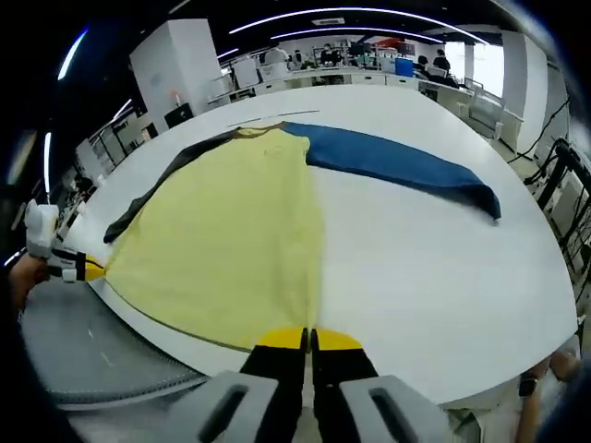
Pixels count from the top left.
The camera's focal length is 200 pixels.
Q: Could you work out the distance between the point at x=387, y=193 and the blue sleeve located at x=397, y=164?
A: Best guess: 71 millimetres.
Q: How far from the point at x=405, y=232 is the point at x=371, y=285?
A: Somewhere around 64 millimetres.
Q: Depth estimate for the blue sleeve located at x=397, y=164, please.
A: The camera is 232 millimetres from the blue sleeve located at x=397, y=164.
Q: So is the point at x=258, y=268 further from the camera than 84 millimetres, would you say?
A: Yes
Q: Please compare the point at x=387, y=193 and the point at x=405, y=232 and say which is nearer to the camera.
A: the point at x=405, y=232
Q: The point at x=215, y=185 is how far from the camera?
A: 251 millimetres.
